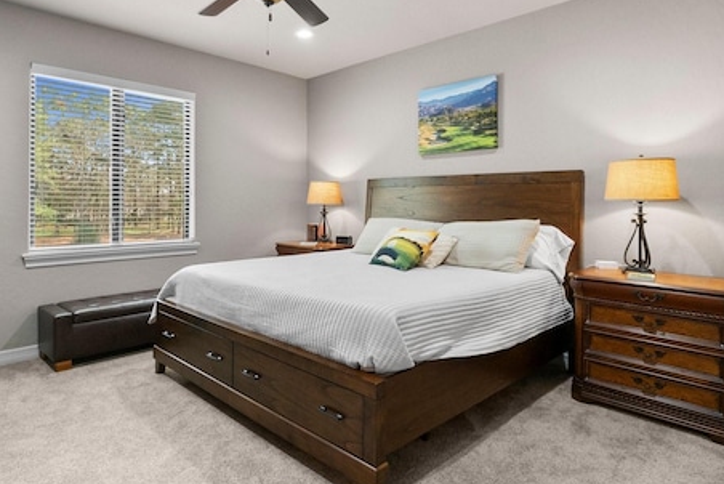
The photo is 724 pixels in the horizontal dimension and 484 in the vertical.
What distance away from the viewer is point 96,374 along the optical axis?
311 cm

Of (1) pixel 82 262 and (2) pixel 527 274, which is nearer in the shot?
(2) pixel 527 274

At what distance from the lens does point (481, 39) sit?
3822 millimetres

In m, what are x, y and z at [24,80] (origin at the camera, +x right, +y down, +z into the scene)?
(-2.55, -1.21, 3.21)

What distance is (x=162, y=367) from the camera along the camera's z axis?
315cm

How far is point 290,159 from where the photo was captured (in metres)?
5.22

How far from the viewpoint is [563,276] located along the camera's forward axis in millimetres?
3271

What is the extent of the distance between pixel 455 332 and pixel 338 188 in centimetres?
292

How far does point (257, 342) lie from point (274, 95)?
3.44 m

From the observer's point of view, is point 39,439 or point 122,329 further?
point 122,329

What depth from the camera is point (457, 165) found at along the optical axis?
4100mm

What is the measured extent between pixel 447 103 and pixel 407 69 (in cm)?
61

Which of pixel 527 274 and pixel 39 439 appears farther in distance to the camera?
pixel 527 274

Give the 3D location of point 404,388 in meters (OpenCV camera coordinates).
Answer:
(0.16, 0.59, 1.95)

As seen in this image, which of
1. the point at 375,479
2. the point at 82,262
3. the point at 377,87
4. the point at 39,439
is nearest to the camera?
the point at 375,479

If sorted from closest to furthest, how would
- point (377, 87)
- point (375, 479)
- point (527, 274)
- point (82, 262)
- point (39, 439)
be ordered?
point (375, 479)
point (39, 439)
point (527, 274)
point (82, 262)
point (377, 87)

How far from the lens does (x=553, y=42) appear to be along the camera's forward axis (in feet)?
11.3

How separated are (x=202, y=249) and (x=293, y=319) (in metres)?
2.60

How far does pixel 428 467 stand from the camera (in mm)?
2142

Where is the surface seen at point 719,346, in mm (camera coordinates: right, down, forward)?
(1764, 507, 2467)

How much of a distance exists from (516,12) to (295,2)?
6.47 feet

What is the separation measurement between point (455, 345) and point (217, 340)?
1.31 metres

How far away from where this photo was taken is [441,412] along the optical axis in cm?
219
